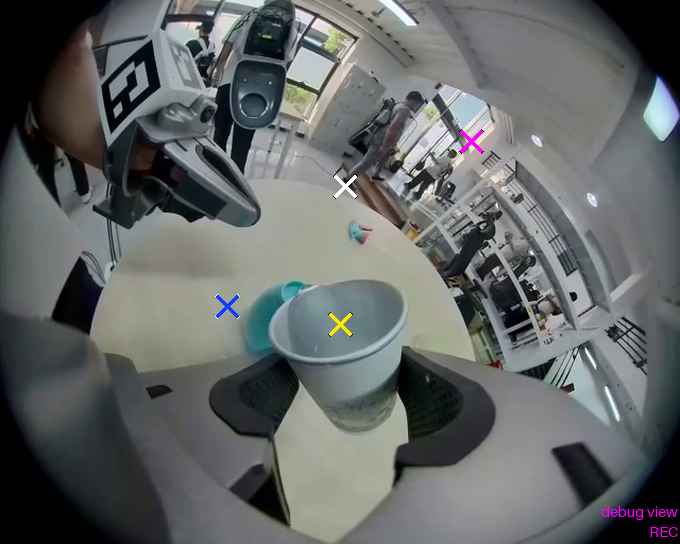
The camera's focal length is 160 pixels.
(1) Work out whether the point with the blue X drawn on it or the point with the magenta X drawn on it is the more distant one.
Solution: point with the magenta X drawn on it
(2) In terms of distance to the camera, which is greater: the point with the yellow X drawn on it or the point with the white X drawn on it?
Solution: point with the white X drawn on it
